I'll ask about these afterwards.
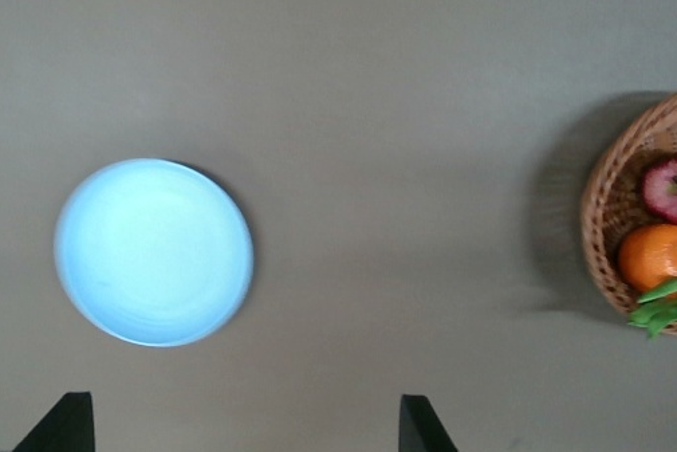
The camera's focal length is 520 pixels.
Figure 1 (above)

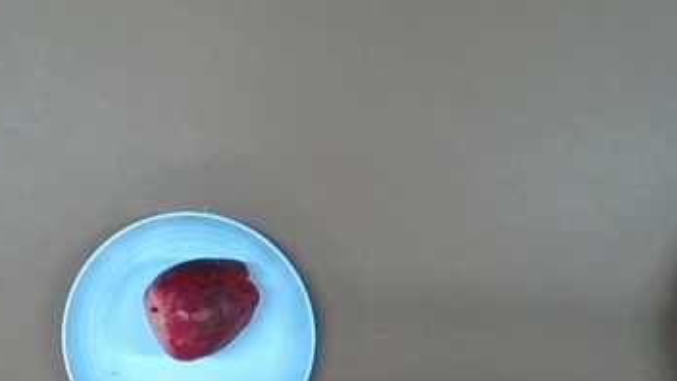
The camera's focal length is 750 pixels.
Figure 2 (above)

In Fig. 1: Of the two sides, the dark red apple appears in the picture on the right.
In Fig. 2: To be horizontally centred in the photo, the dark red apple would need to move right.
